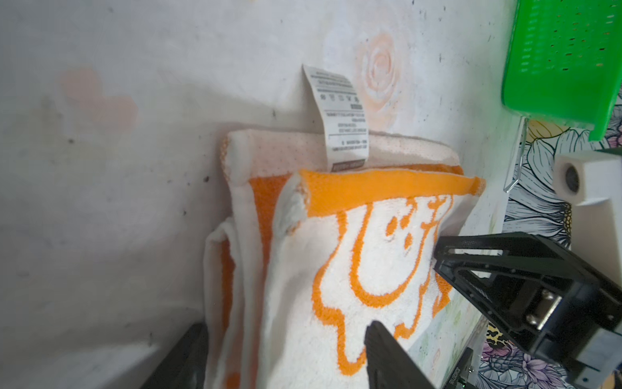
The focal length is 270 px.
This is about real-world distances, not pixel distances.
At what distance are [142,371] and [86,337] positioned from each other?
0.022m

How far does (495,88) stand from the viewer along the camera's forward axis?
1.141 feet

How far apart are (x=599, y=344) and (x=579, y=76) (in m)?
0.261

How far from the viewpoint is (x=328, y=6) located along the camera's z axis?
0.111 meters

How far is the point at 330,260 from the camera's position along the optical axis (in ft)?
0.362

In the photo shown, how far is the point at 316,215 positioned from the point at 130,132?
0.190 feet

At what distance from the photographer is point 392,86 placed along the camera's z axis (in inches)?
6.40

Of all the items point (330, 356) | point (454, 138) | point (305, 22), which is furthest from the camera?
point (454, 138)

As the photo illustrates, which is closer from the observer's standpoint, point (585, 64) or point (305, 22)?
point (305, 22)

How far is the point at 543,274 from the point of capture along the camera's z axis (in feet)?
0.659

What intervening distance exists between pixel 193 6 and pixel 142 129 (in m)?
0.036

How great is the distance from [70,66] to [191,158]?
0.113 ft

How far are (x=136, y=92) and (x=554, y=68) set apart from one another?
0.425m

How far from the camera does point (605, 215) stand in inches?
7.95

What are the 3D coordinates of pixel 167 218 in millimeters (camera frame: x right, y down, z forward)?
(-44, 7, 79)

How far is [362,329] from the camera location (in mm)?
150

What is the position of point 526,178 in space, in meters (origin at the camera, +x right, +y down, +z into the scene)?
(0.477, -0.035, 0.648)

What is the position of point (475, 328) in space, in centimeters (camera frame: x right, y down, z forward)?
(32.2, 24.8, 57.5)

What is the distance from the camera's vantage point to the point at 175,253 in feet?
0.271

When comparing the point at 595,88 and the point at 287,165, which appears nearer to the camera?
the point at 287,165

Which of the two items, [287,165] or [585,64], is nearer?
[287,165]

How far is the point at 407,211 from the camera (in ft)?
0.532

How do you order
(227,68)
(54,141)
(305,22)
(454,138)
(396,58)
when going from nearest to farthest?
(54,141), (227,68), (305,22), (396,58), (454,138)
